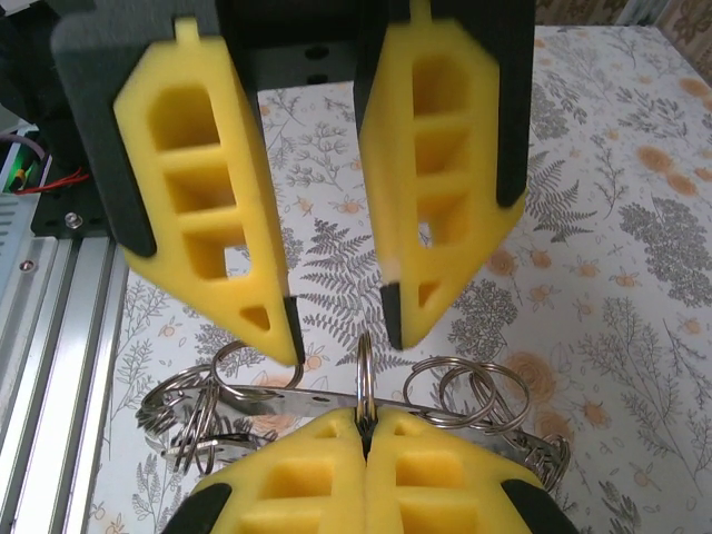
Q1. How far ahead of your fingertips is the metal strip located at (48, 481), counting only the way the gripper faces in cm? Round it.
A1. 12 centimetres

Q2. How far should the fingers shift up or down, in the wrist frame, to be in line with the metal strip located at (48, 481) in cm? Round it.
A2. Down 17 centimetres

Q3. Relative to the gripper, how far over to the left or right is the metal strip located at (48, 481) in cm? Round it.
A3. Left 20 centimetres

